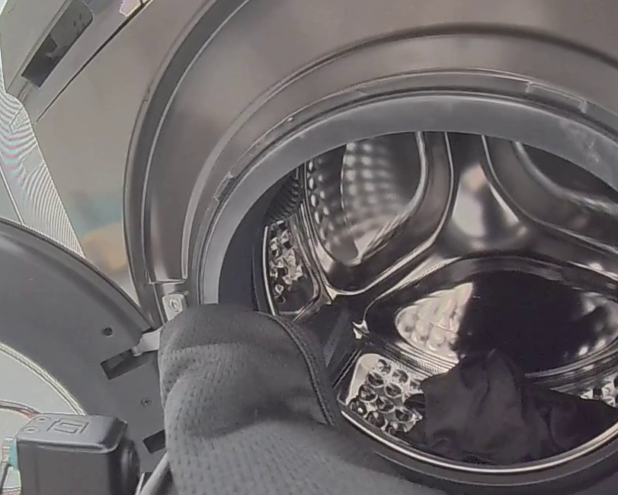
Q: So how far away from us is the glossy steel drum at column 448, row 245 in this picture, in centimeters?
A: I'd estimate 46.9 cm.
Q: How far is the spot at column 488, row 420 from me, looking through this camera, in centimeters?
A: It's 35.8 cm away.
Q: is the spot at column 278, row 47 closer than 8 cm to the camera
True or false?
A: false
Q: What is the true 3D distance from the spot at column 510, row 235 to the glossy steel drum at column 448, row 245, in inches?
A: That's roughly 2.9 in.
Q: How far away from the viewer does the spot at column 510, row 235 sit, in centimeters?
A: About 42.5 cm from the camera.
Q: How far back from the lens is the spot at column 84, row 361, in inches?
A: The depth is 10.1 in.
